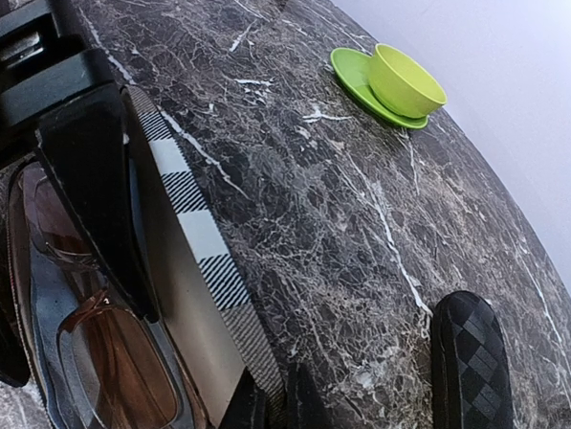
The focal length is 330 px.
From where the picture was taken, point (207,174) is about 20.9 centimeters away.
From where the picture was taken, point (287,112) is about 28.6 centimeters away.
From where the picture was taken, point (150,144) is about 10.8 centimeters away.
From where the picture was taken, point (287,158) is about 25.1 centimeters away.
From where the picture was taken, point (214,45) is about 30.0 centimeters away.
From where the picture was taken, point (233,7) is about 37.9 centimeters away.
